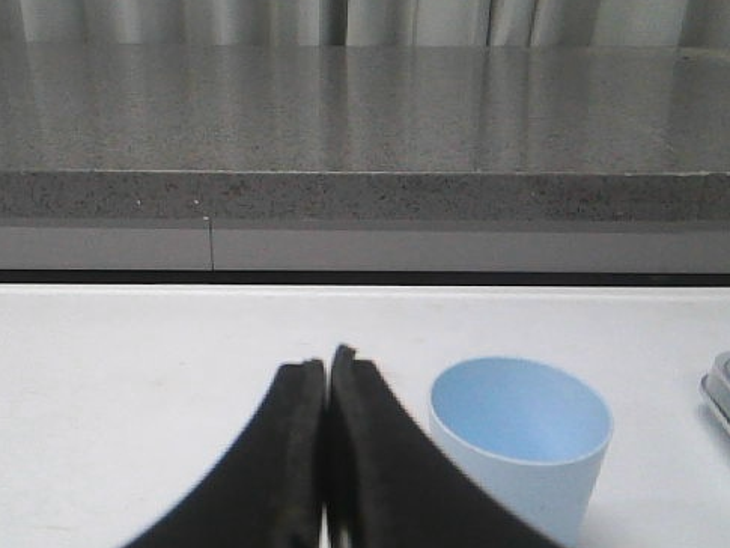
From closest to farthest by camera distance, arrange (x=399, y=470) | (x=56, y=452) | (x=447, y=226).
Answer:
(x=399, y=470), (x=56, y=452), (x=447, y=226)

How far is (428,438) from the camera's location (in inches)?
3.69

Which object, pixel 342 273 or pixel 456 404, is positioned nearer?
pixel 456 404

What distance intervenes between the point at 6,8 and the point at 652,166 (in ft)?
3.175

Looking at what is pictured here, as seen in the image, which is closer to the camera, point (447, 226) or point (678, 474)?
point (678, 474)

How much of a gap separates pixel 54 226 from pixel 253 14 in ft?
2.128

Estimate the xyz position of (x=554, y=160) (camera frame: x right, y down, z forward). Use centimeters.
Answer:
(14.8, -8.9, 58.6)

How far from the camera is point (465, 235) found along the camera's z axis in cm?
58.7

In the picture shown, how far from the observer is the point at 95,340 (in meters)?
0.507

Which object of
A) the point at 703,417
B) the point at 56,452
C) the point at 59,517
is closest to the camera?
the point at 59,517

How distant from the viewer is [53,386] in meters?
0.458

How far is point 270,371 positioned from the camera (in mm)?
481

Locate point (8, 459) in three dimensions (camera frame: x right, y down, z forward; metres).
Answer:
(-0.192, 0.100, 0.395)

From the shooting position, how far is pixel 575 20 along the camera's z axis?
1.147 m

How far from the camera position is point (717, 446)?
1.413 feet

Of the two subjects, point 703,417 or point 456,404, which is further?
point 703,417

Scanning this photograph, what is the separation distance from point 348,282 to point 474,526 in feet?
1.751

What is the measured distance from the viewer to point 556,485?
0.303 meters

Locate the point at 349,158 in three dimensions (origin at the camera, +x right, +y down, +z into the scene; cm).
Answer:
(-1.2, -9.2, 58.3)

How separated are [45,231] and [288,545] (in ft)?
1.832

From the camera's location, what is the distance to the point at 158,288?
58.1 centimetres

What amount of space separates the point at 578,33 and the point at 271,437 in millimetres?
1194

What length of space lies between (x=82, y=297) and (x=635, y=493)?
406 millimetres
